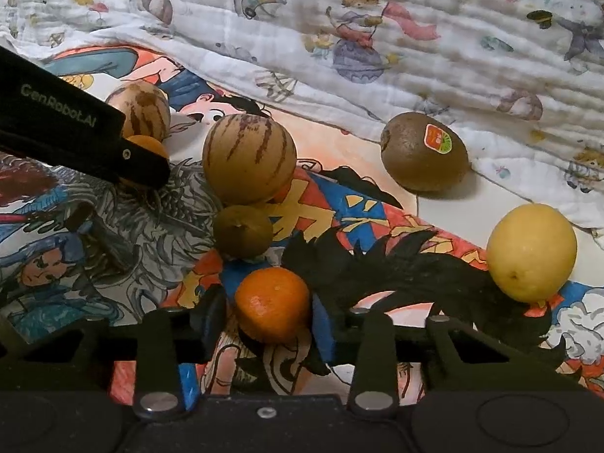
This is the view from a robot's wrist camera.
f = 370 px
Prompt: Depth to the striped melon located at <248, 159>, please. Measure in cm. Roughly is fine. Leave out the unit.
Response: 19

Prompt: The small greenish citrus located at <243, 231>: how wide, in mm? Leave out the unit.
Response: 29

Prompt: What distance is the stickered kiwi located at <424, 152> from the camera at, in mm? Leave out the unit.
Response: 213

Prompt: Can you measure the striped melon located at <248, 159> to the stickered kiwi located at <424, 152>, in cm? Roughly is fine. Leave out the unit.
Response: 11

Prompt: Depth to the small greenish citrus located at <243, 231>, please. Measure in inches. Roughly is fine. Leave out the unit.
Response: 7

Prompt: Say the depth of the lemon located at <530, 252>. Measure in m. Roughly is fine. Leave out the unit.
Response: 0.15

